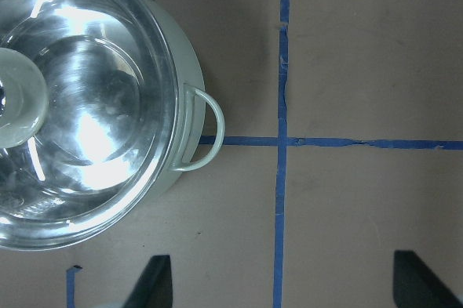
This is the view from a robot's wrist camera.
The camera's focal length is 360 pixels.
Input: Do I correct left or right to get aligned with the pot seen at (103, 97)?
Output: left
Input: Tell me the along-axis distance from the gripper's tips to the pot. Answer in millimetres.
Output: 206mm
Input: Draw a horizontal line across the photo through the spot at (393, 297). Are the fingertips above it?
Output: yes
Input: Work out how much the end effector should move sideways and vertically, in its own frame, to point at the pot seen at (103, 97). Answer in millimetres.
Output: left by 160mm / up by 71mm
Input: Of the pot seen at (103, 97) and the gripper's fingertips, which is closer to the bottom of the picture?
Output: the gripper's fingertips
